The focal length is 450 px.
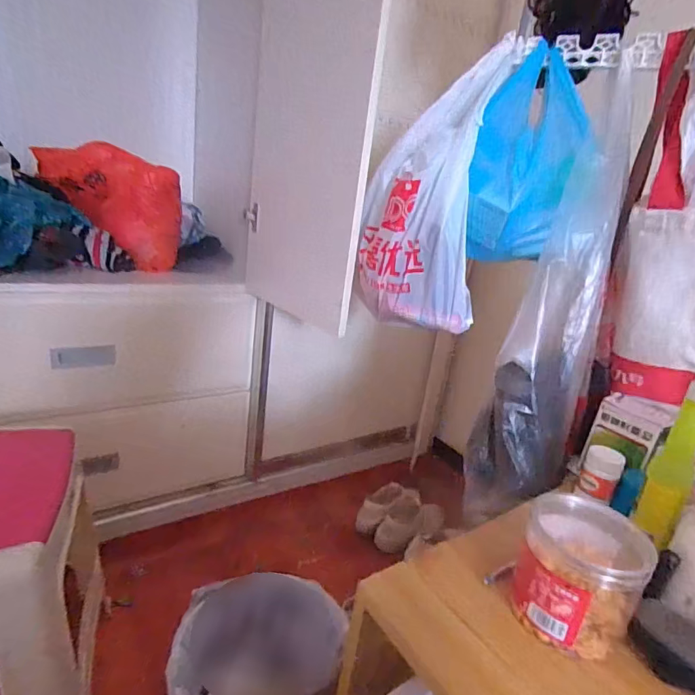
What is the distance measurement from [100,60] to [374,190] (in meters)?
1.109

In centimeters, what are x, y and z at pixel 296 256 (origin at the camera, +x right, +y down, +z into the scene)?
(-11.8, -20.8, 103.0)

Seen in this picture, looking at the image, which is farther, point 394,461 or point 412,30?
point 394,461

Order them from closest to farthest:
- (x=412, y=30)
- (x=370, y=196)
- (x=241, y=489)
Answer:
(x=370, y=196) → (x=412, y=30) → (x=241, y=489)

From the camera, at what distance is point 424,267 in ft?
2.187

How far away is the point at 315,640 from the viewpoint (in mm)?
741

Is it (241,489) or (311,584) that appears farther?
(241,489)

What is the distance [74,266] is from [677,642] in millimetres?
1102

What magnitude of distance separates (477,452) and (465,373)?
0.883 meters

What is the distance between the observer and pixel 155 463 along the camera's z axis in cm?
109.0

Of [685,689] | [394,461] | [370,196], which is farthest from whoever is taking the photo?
[394,461]

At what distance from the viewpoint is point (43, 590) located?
1.749 feet

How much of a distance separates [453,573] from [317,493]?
2.869ft

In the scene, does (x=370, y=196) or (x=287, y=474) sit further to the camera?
(x=287, y=474)

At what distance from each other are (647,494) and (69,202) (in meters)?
1.136

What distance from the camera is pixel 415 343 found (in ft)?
4.477

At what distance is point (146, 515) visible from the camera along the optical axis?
106.8cm

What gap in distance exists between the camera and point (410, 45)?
1.035m

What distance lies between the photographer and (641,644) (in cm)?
38.3

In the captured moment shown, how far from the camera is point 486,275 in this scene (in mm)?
1405

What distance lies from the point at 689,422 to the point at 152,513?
107.4cm

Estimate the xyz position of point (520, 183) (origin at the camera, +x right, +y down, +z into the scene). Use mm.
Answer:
(239, -227, 621)

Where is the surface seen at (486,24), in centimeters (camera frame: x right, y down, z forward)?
(35.0, -81.6, 113.2)
